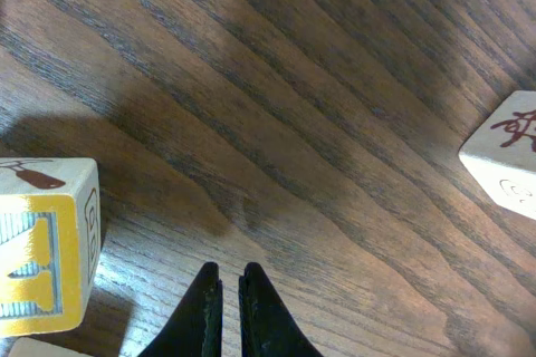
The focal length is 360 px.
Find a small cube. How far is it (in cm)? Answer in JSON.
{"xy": [522, 152], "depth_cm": 10.2}
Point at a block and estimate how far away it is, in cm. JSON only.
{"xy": [0, 240], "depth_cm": 6.7}
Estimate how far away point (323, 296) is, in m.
0.122
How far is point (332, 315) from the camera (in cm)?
12.4
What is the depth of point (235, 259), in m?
0.112
